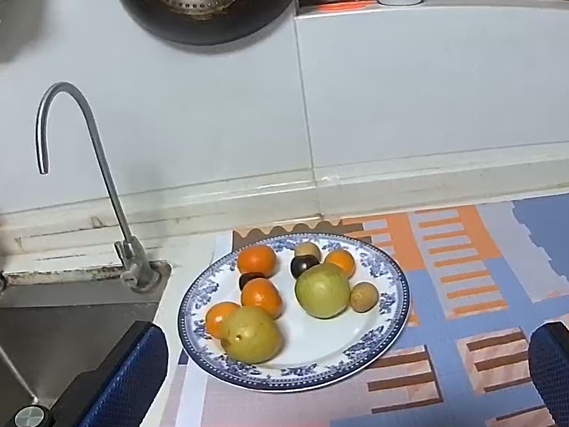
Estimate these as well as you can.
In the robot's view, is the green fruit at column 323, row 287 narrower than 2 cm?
No.
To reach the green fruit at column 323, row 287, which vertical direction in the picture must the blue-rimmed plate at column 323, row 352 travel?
Up.
